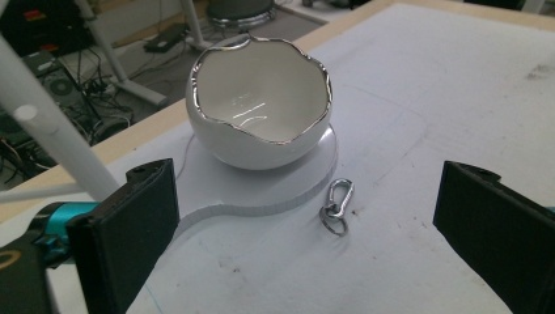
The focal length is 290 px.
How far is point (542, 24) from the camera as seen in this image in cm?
50.1

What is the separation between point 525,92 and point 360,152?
0.249 metres

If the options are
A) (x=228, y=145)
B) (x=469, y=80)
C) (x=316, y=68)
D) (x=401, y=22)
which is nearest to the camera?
(x=228, y=145)

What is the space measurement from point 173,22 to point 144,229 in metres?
2.402

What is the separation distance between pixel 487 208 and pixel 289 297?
0.171 metres

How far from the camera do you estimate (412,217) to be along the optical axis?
24.9 centimetres

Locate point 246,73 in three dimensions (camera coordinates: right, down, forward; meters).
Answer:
(-0.032, -0.086, 0.294)

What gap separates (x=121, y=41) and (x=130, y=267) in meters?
2.202

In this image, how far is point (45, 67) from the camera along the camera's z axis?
4.134 ft

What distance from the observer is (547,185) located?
262 millimetres

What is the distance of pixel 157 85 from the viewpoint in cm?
178.1

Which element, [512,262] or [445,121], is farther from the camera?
[445,121]

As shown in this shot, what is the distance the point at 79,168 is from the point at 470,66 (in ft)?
1.634

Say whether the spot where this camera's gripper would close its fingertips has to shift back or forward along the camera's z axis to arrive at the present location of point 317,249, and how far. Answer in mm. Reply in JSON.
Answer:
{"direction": "forward", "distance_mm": 122}

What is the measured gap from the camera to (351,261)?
22.6 centimetres

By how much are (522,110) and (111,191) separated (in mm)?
446

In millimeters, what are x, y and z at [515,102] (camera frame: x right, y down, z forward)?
(296, -68, 351)

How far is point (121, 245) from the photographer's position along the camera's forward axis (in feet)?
0.207

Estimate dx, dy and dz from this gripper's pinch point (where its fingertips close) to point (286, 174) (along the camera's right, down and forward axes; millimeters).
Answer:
(-1, 10, 166)

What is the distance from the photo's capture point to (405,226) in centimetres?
24.3

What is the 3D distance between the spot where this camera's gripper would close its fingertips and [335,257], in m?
0.142

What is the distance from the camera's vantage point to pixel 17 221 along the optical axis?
28.1 cm

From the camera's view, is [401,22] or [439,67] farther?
[401,22]

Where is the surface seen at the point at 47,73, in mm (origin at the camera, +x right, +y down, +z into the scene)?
(-1036, -375, 1269)

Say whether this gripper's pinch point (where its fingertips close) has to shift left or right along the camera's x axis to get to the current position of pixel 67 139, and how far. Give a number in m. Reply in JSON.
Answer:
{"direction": "left", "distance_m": 0.137}

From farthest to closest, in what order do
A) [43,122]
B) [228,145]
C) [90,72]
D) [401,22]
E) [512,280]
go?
[90,72] → [401,22] → [228,145] → [43,122] → [512,280]

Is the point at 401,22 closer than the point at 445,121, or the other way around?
the point at 445,121
